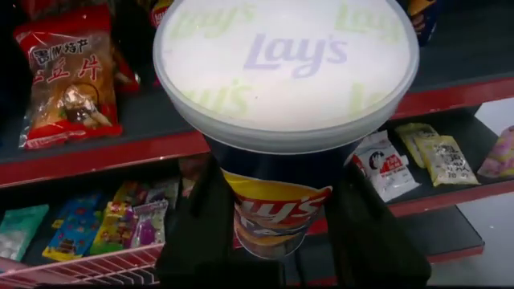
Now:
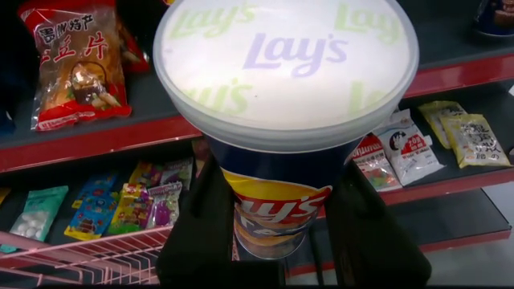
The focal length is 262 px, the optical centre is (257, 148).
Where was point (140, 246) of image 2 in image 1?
[125, 266]
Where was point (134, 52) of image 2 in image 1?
[126, 74]
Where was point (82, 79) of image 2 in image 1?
[74, 99]
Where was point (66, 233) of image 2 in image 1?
[44, 254]
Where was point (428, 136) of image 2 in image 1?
[404, 156]
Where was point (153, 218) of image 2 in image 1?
[138, 237]
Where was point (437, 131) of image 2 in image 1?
[412, 151]
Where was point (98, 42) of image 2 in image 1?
[92, 65]
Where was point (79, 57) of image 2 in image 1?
[73, 78]
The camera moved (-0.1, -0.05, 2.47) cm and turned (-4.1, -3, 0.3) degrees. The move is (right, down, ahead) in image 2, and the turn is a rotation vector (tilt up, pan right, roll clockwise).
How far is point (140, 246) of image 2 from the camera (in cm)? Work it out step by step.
Match in image 1: (125, 266)
Lens distortion: small
Corrected for the turn = (125, 266) rotated by (4.1, 3, -0.3) degrees = (146, 242)
Disparity in x = 146 - 140 = 6 px, too small to triangulate
Estimated depth ~ 54.8 cm
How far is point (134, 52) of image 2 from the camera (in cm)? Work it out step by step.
Match in image 1: (126, 74)
Lens distortion: small
Corrected for the turn = (126, 74) rotated by (4.1, 3, -0.3) degrees = (140, 56)
Disparity in x = 140 - 134 = 6 px, too small to triangulate
Estimated depth ~ 54.2 cm
